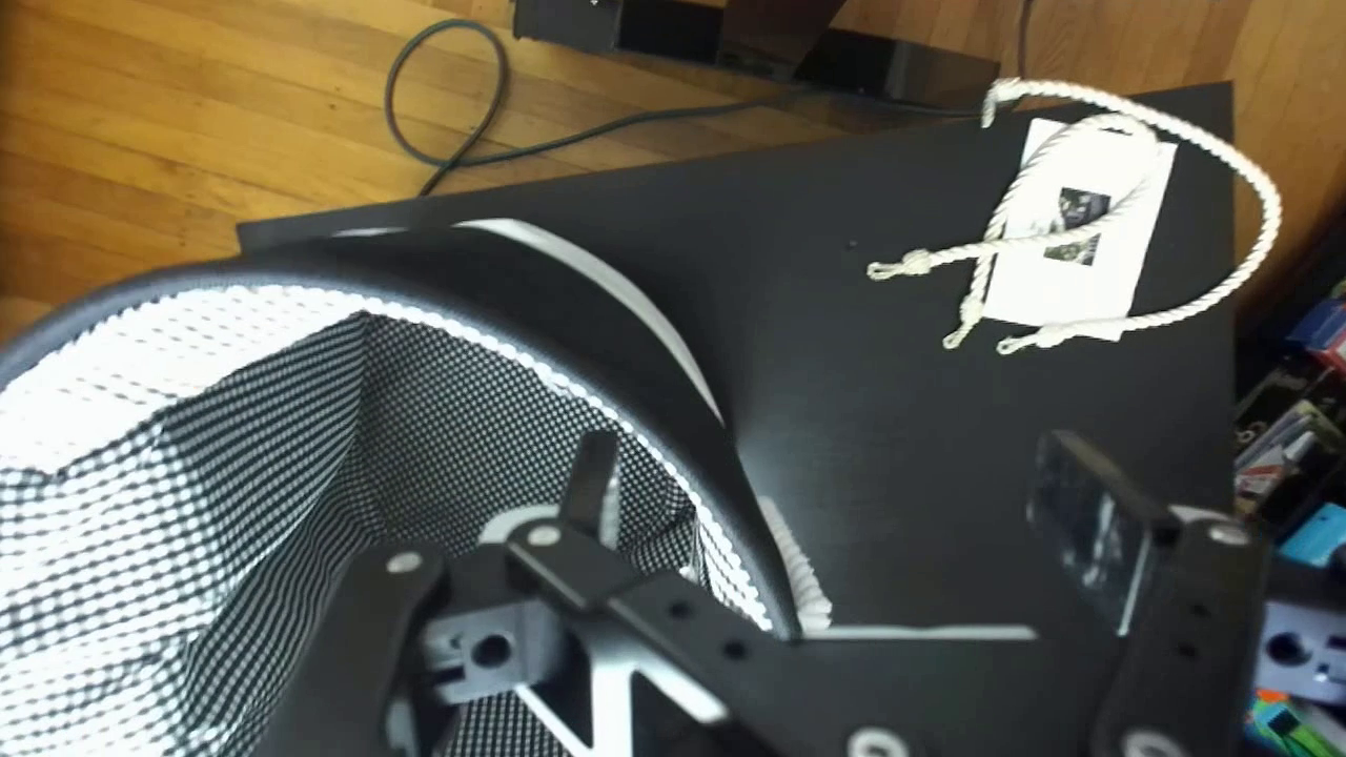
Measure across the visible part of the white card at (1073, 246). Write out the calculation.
Actual span ≈ 17.4 cm
Edge pixels: (1053, 323), (1105, 132)
Apparent span = √((1105 - 1053)² + (323 - 132)²) = 198 px
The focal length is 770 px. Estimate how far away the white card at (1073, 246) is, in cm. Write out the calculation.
Depth = focal length × actual span / apparent span = 770 × 17.4 / 198 = 67.7 cm
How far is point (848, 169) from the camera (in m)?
0.701
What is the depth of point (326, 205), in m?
1.171
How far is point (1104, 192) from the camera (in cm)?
69.9
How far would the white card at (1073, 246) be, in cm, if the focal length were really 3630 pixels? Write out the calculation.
Depth = focal length × actual span / apparent span = 3630 × 17.4 / 198 = 319.0 cm
